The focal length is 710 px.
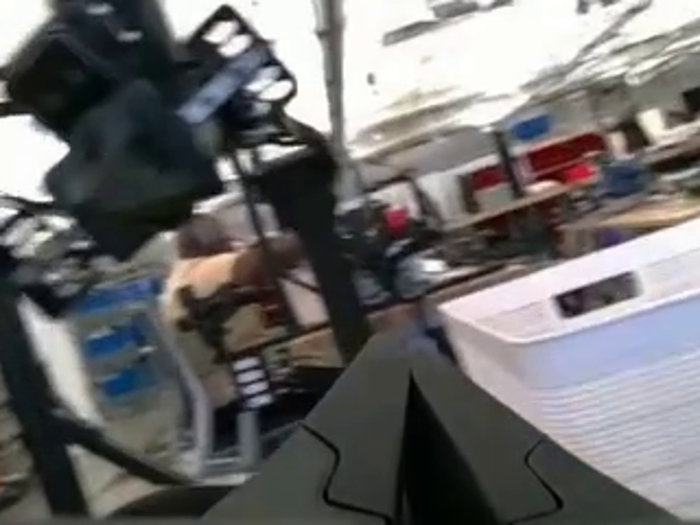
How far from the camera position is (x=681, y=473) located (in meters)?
0.345

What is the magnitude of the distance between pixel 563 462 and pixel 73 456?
809mm

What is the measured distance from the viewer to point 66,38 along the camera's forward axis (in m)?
0.347

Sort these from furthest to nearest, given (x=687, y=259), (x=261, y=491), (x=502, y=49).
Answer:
1. (x=502, y=49)
2. (x=687, y=259)
3. (x=261, y=491)

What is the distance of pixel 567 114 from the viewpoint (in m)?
5.316

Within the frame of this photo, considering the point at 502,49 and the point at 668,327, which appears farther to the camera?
the point at 502,49

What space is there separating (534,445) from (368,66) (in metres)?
5.462

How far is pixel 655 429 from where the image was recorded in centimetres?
34.2

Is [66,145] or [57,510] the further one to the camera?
[57,510]

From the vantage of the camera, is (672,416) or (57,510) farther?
(57,510)

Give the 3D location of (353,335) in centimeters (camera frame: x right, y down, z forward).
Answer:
(0.3, 7.7, 74.5)

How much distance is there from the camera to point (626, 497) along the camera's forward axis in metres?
0.061

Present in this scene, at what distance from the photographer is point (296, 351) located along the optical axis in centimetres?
252.8

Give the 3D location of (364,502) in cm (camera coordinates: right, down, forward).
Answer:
(0.1, 2.0, 6.0)

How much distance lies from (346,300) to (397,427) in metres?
0.670

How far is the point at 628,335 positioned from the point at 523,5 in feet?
17.860

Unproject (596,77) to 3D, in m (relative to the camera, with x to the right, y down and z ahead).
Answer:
(1.833, -1.378, 5.331)

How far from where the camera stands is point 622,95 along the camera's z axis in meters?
5.337

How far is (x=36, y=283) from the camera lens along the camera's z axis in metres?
0.368

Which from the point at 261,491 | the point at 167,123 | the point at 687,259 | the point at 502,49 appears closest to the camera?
the point at 261,491

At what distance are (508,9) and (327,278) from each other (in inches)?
199.81

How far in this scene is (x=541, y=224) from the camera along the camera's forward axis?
16.054 ft

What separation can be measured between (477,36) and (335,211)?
4955 mm
